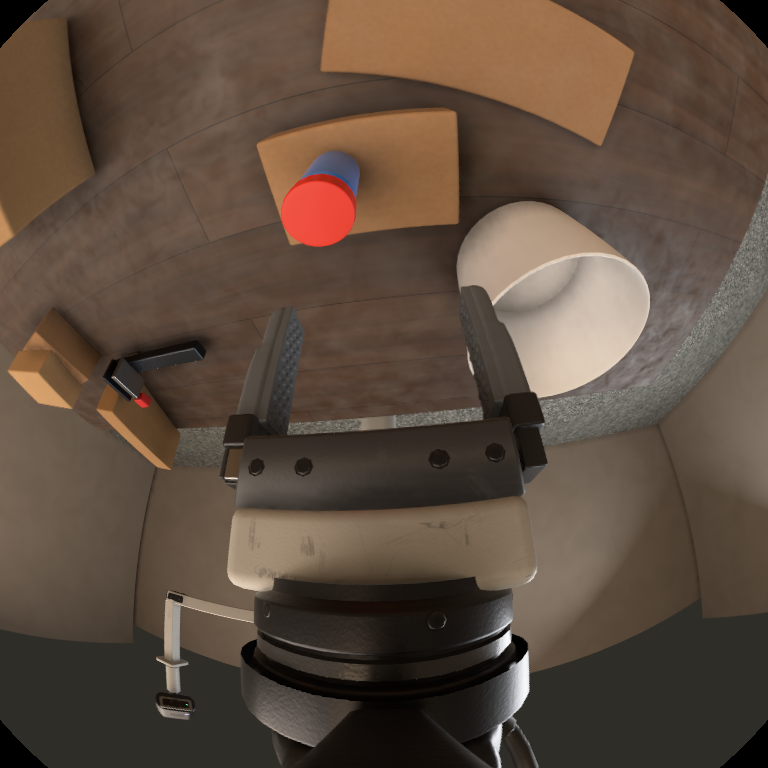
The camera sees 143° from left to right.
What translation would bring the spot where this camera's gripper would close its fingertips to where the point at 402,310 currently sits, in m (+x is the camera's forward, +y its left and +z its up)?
(0.246, -0.026, 0.059)

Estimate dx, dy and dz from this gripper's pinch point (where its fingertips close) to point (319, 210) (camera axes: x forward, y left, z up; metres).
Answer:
(0.014, 0.031, 0.059)

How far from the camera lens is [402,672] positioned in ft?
0.11

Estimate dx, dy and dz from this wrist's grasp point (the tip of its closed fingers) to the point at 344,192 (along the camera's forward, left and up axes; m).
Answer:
(0.006, 0.017, 0.064)

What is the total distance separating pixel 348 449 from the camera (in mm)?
71

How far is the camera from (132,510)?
2608mm

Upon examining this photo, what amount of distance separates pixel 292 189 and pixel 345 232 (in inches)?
1.49

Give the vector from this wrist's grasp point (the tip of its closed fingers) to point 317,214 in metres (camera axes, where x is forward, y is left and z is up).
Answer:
(0.016, 0.032, 0.057)

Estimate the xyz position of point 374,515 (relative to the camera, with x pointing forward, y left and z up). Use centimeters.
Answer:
(6.0, 0.2, -2.8)

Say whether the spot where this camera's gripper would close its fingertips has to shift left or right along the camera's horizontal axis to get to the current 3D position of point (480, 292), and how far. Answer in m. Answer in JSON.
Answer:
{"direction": "right", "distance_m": 0.040}

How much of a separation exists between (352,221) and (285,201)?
3.7 centimetres

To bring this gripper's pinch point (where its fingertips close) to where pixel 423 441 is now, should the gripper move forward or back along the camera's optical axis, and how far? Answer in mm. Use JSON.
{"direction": "back", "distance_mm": 57}

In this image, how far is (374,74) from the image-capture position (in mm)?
152

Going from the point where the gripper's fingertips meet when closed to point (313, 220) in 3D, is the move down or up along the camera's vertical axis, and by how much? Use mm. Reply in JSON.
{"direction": "up", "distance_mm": 55}

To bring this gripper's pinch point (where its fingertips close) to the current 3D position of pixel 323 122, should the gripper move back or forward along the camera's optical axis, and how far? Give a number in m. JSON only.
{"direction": "forward", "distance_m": 0.049}

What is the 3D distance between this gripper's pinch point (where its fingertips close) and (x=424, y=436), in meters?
0.07

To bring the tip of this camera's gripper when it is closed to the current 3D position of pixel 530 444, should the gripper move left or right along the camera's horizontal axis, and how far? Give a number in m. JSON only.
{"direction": "right", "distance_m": 0.042}

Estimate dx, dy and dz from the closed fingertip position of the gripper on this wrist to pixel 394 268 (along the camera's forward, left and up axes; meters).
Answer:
(0.195, -0.014, 0.095)

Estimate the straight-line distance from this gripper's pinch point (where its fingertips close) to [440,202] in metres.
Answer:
0.15

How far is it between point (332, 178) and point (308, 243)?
0.04 meters
